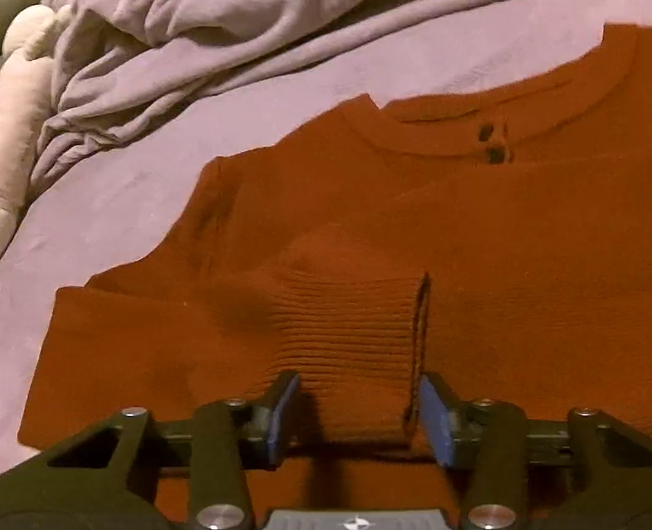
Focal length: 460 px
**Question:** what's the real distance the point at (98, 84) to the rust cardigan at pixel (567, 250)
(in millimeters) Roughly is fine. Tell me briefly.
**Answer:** Around 688 millimeters, point to point.

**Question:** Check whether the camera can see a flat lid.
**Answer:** Nope

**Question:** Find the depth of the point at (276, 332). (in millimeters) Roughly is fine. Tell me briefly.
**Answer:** The depth is 168 millimeters.

